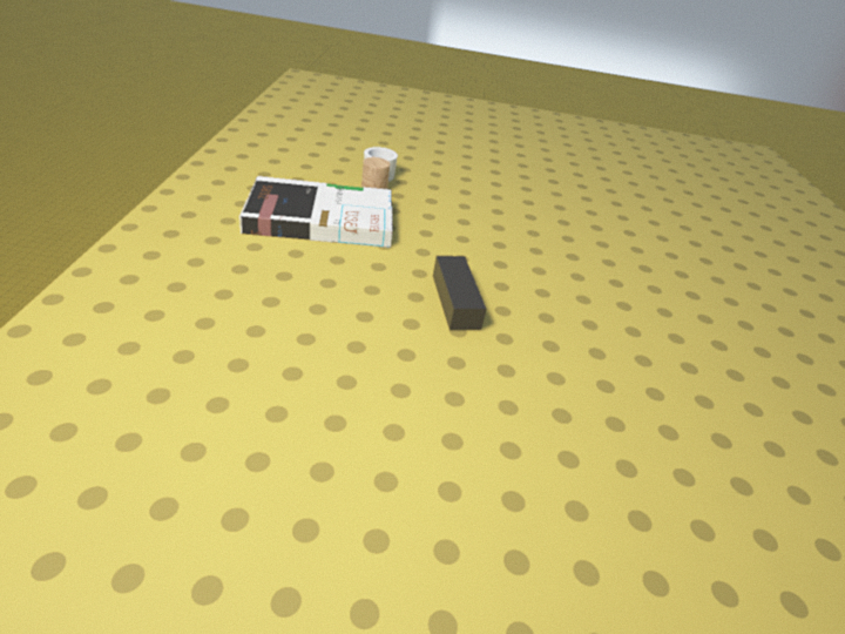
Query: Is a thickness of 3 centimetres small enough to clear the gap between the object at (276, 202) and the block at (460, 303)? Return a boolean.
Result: true
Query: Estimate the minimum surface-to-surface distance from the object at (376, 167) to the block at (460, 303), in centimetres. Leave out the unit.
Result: 16
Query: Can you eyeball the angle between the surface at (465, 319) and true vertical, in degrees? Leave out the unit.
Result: 0
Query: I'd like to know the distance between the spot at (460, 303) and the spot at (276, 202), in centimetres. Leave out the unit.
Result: 22
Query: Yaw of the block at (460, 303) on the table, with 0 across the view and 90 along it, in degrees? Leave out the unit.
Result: 81
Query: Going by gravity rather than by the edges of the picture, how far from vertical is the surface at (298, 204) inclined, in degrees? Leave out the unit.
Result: 90
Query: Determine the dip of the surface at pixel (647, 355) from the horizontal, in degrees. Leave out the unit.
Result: 0
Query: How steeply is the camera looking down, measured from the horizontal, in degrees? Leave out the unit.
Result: 37
